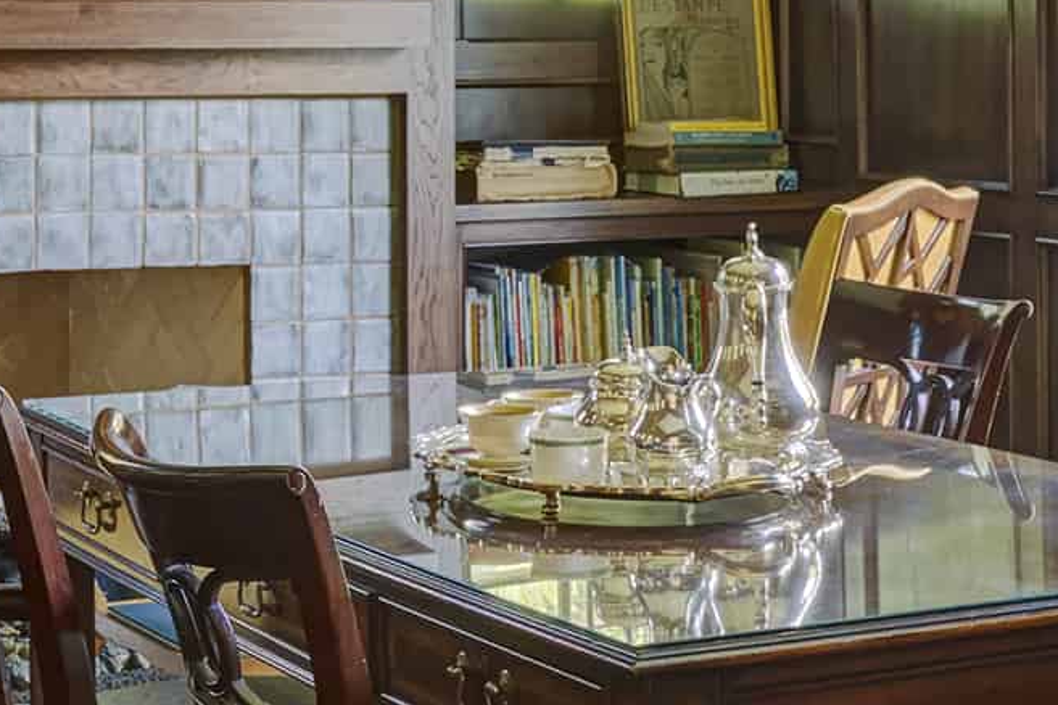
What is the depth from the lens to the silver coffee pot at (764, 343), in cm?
294.1
